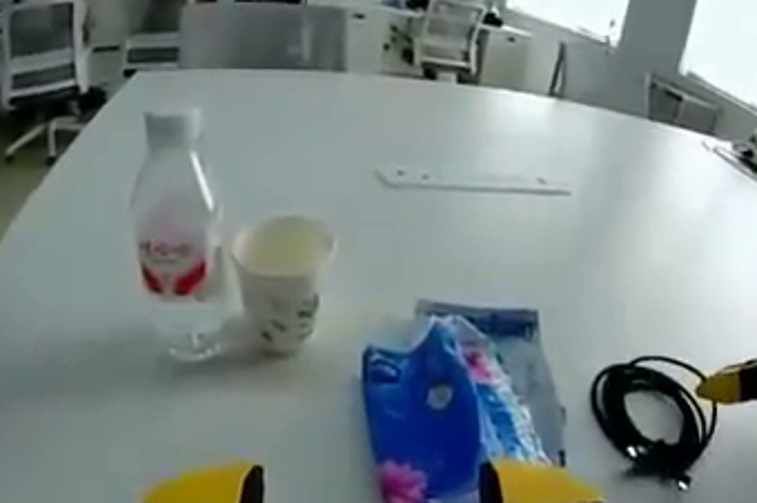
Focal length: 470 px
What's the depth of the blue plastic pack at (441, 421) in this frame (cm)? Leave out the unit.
27.0
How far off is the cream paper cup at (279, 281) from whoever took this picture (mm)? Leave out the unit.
280
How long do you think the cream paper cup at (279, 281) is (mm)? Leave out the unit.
95
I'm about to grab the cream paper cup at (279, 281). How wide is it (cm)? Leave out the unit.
5.1
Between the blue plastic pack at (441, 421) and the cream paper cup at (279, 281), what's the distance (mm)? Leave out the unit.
129
